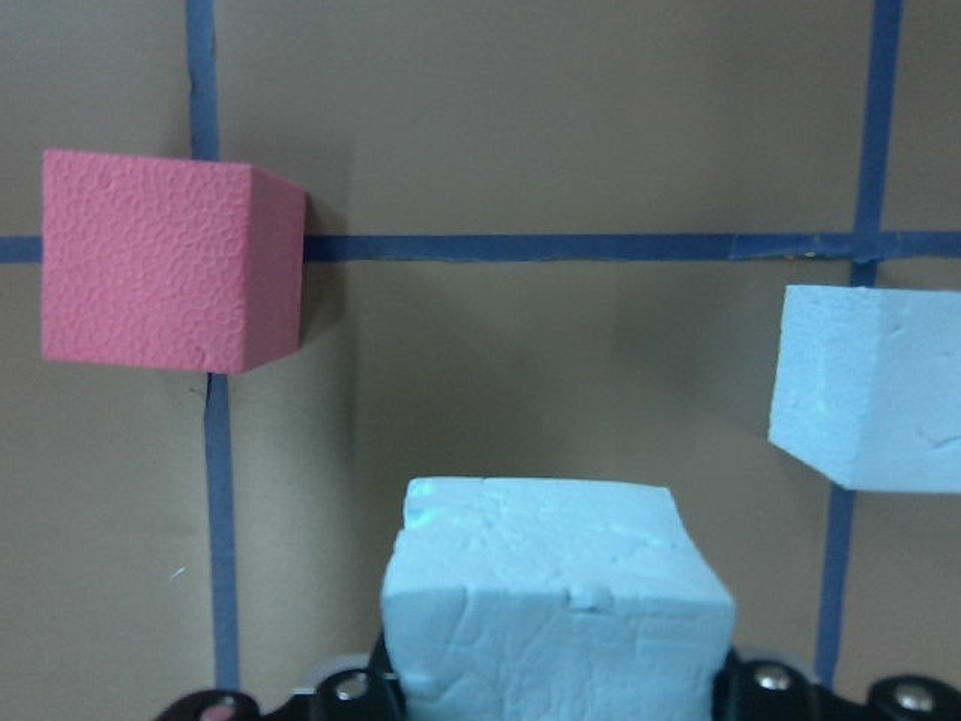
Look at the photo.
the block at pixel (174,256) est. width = 78 millimeters
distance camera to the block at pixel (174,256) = 199 millimeters
